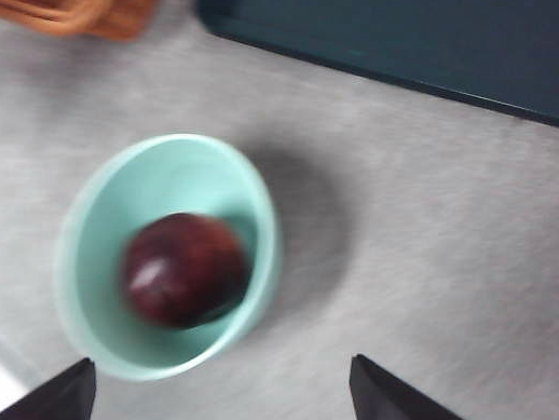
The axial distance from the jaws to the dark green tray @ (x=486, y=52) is 6.0 inches.
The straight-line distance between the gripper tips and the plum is 4.4 inches.
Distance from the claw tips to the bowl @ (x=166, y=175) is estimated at 7.0 inches.
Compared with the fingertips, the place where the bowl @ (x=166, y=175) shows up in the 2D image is higher.
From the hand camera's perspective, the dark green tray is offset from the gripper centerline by 3.1 inches up.
